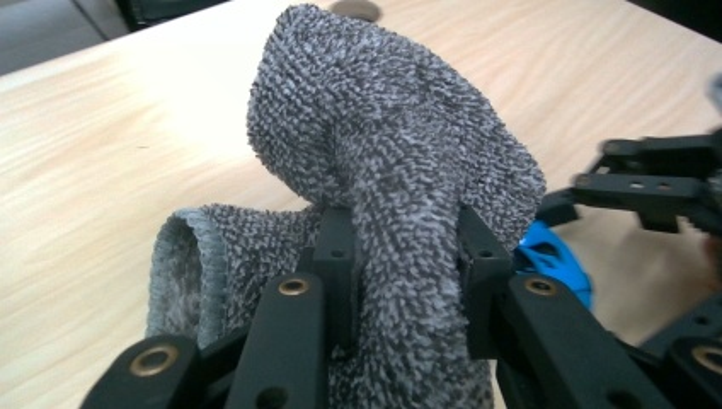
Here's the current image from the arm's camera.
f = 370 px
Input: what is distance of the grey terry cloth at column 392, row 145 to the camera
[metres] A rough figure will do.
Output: Close to 0.08 metres.
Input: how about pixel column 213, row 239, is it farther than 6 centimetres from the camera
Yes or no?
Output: Yes.
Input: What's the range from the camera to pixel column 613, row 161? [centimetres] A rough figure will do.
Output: 19 centimetres or so.
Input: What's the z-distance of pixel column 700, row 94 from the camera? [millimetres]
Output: The camera is 308 millimetres from pixel column 700, row 94.
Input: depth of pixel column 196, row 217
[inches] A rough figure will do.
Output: I'd estimate 4 inches.
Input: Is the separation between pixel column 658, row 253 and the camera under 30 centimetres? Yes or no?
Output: Yes.
